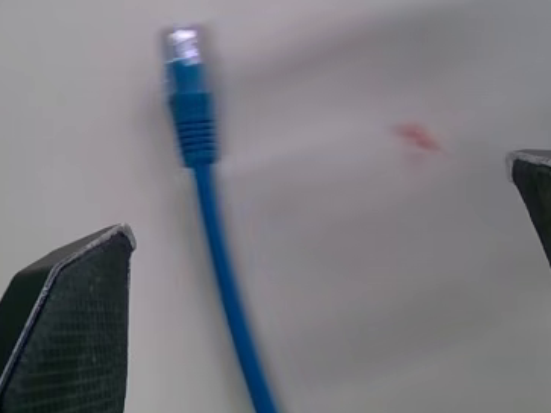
Q1. Tell me the distance from the camera to point [255, 334].
[1] 160 mm
[2] 436 mm
[3] 97 mm
[4] 264 mm
A1. 1

Q2. Ranking point [62, 321] and point [249, 66] by distance from the camera, which comes out farther?
[1] point [249, 66]
[2] point [62, 321]
A2. 1

Q3. What's the camera's distance to point [251, 394]?
[1] 152 mm
[2] 88 mm
A3. 1

Q4. Determine whether point [204, 298] is located at a distance greater than 400 mm from the camera.
[1] No
[2] Yes
A4. 1

Q5. For this image, determine the depth of point [390, 175].
[1] 37 mm
[2] 79 mm
[3] 17 mm
[4] 168 mm
A5. 4

